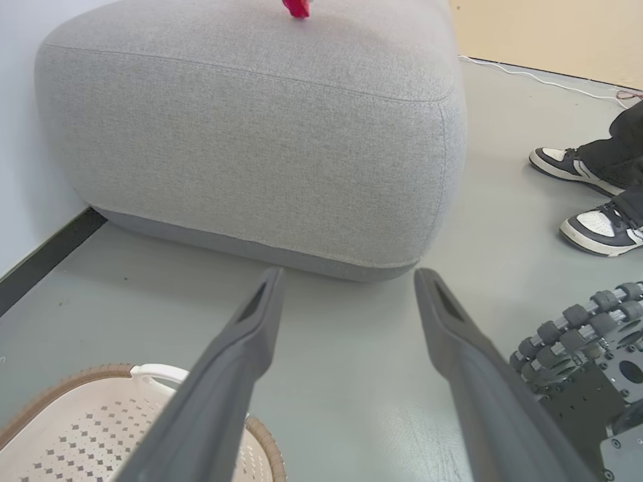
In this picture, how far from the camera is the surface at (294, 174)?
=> Maybe 36.4 centimetres.
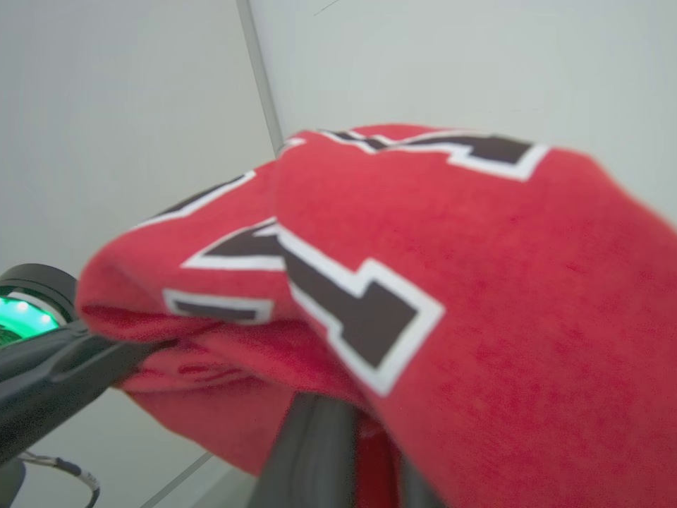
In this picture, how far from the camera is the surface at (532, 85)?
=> Maybe 43.6 centimetres.
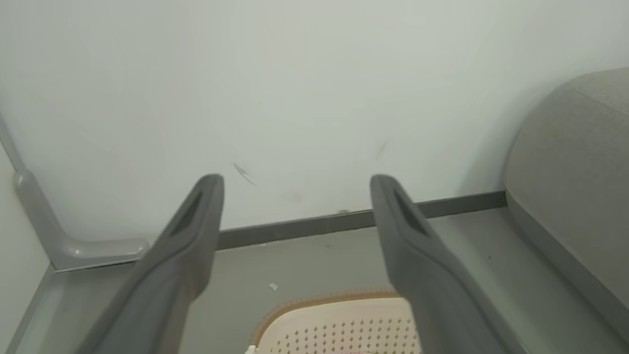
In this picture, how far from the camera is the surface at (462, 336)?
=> Maybe 6.6 centimetres.
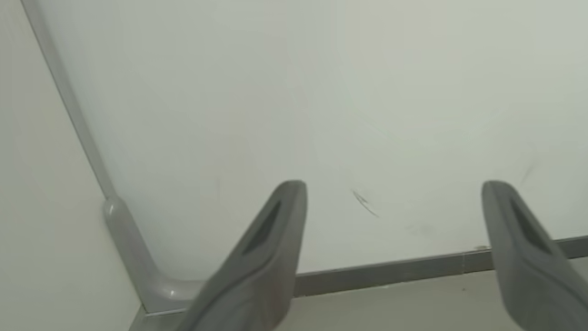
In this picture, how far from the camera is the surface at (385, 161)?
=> Maybe 62.8 centimetres.
